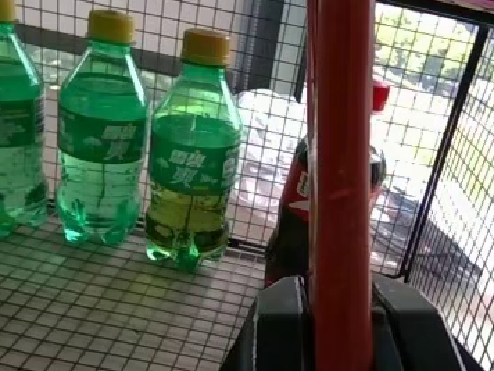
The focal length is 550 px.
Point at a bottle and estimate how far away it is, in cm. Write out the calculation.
Position in the image: (101, 138)
Opposite edges: (98, 237), (106, 10)
Apparent span = sqrt((106 - 98)**2 + (237 - 10)**2) = 227 px
Real span ~ 14.8 cm
Distance = focal length * real span / apparent span = 550 * 14.8 / 227 = 35.9 cm
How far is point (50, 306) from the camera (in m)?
0.321
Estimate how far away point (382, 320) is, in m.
0.075
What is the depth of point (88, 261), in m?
0.370
